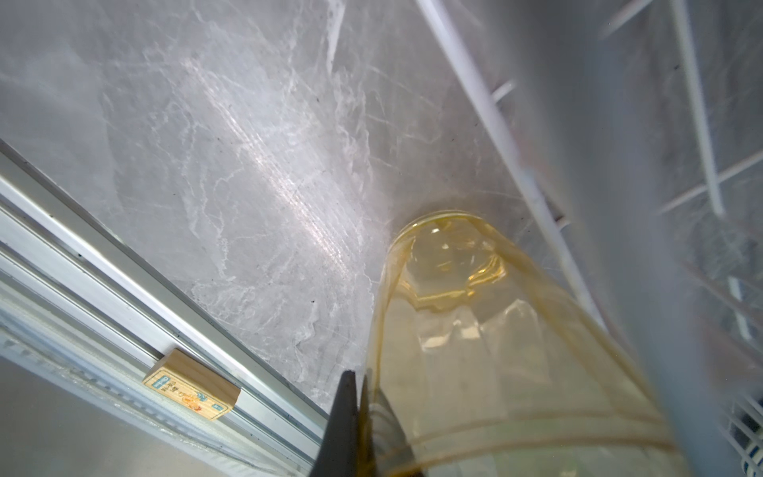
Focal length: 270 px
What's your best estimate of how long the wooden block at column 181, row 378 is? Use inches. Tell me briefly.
The longest visible dimension of the wooden block at column 181, row 378 is 2.4 inches.
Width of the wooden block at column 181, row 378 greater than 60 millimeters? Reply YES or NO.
NO.
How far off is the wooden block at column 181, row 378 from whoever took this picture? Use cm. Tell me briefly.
The distance from the camera to the wooden block at column 181, row 378 is 18.8 centimeters.
